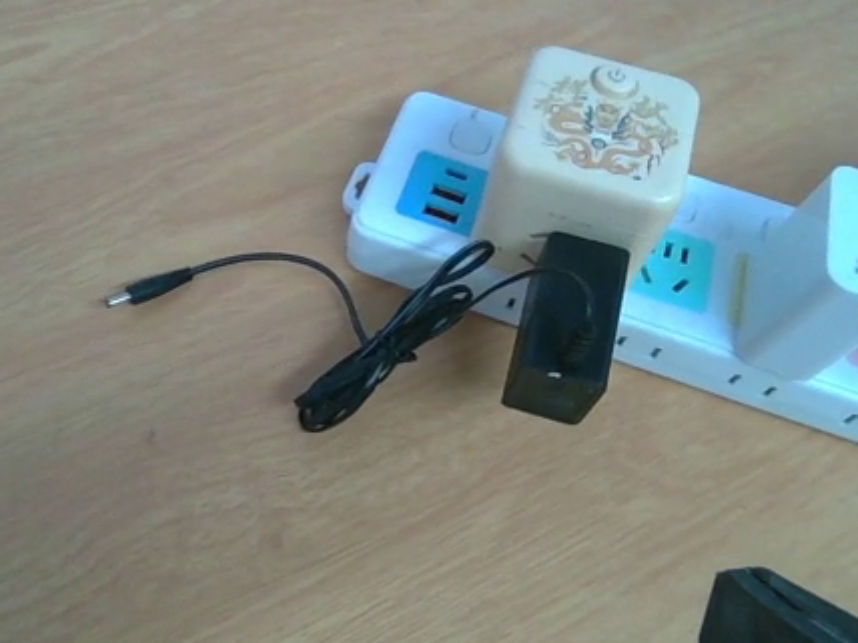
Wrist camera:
A curtain drawn across the picture starting from the left side would cover which first, the white charger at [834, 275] or the cream cube adapter at [598, 137]? -> the cream cube adapter
If the arm must stay on the far side of the small black adapter at [558, 371] from the white charger, which side of the small black adapter at [558, 371] should it be on, left or right? -> left
If a curtain were drawn across the photo starting from the left edge, would the cream cube adapter at [598, 137] be hidden before the centre is? -> no
